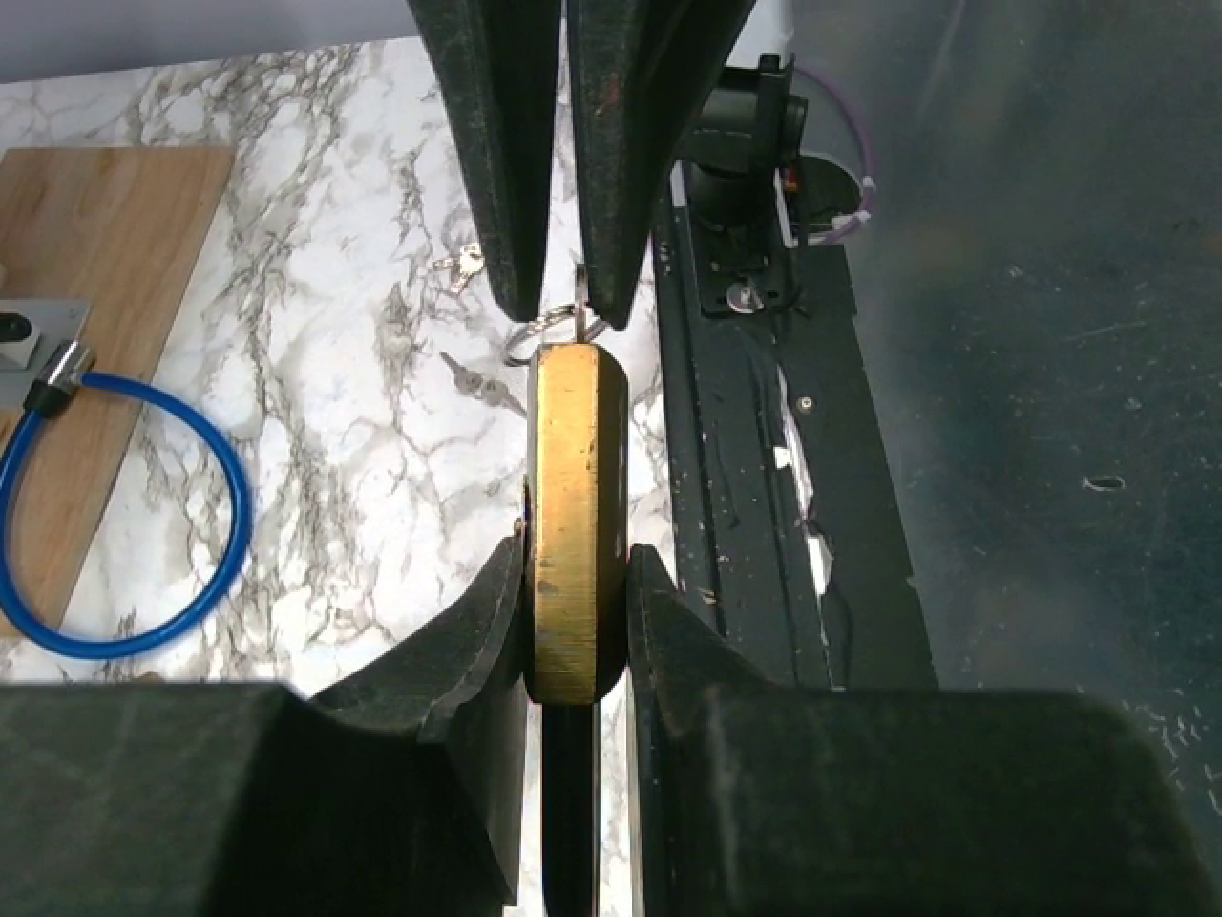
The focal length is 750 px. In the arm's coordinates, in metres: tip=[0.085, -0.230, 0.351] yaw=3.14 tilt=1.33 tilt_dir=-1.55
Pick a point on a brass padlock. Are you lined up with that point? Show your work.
Brass padlock: at (579, 383)
Where the gripper would land if lowered vertically: (584, 561)
Offset right in the image: about 0.007 m
Offset up in the image: about 0.008 m
Image right, in the arm's axes = (cos(yaw), sin(yaw)) = (cos(3.14), sin(3.14)) = (-1.000, 0.002)
Image up, in the arm's axes = (-sin(yaw), cos(yaw)) = (-0.002, -1.000)
Move = offset right * image right + offset up * image up = 0.007 * (-1.000, 0.002) + 0.008 * (-0.002, -1.000) = (-0.007, -0.008) m
Goal = tip + move = (0.085, -0.230) + (-0.007, -0.008) = (0.078, -0.238) m
Distance to move = sqrt((-0.007)^2 + (-0.008)^2) = 0.011 m
Lined up (within 0.02 m)? 0.011 < 0.02, so yes
